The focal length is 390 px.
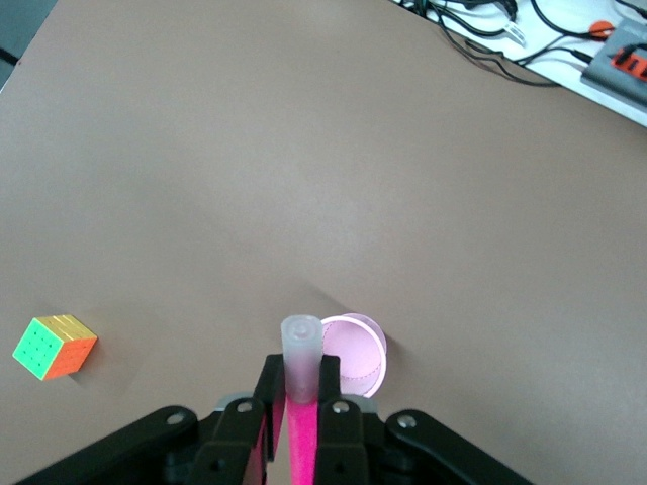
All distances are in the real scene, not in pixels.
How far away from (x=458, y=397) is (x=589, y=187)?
11.44 inches

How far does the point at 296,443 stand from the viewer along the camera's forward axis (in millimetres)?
175

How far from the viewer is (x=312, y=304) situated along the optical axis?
507 millimetres

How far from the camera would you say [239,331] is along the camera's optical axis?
524 mm

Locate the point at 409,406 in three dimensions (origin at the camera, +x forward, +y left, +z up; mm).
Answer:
(471, -101, -193)

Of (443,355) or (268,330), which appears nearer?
(443,355)

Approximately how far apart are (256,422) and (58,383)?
61.4 centimetres

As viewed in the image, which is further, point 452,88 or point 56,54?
point 56,54

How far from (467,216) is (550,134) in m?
0.14

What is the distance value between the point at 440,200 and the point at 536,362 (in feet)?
0.72

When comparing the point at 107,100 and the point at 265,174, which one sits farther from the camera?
the point at 107,100

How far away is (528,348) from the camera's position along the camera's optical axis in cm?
45.2

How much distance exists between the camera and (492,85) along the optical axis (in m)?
0.49

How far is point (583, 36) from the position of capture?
47.0cm

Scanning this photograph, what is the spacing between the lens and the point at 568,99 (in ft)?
1.53

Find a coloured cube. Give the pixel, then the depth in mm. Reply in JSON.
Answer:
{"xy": [55, 348], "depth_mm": 510}

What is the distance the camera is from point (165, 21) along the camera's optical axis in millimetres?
594

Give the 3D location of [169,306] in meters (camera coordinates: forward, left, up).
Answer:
(0.548, 0.220, -0.084)
